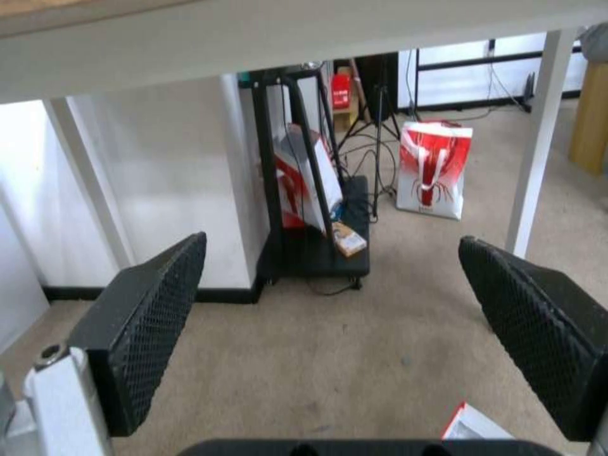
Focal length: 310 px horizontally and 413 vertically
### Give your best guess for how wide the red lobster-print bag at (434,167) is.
26.9 centimetres

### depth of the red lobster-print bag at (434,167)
130.6 centimetres

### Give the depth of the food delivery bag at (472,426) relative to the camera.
43.4 centimetres

